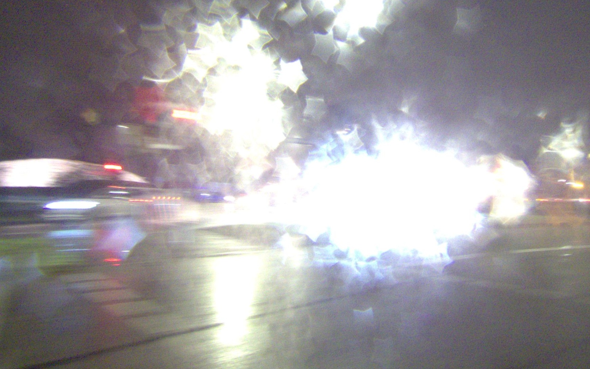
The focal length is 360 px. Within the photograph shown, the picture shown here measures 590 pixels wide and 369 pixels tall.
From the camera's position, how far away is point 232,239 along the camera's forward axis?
955 cm

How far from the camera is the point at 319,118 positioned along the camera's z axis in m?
12.8

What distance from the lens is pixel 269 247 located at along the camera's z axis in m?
8.51

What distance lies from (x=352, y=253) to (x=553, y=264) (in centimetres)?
391

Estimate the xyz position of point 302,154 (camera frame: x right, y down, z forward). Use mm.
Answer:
(281, -1008, 12694)

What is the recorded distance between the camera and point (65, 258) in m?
6.91

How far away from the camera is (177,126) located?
8.17 meters

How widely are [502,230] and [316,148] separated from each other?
687cm

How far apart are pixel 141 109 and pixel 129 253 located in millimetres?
4598

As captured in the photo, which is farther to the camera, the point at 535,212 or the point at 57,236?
the point at 535,212

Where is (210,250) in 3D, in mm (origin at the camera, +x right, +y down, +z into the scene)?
(-1875, 1413, 8106)

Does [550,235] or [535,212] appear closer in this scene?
[550,235]

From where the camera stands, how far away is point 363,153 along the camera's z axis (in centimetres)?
7649

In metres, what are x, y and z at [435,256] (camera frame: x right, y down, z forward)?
(2.93, 1.43, 7.29)

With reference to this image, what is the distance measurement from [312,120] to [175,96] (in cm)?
550

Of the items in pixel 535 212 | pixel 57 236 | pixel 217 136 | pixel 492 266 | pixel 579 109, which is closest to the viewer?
pixel 492 266

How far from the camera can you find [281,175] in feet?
157

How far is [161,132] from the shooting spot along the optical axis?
26.3ft

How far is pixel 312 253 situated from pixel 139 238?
16.5 feet

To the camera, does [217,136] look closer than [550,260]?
No

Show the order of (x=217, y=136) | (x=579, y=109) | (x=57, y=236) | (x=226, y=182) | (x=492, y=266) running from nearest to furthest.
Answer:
(x=492, y=266), (x=57, y=236), (x=579, y=109), (x=217, y=136), (x=226, y=182)

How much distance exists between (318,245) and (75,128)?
7334 cm

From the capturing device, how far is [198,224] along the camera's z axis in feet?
45.7
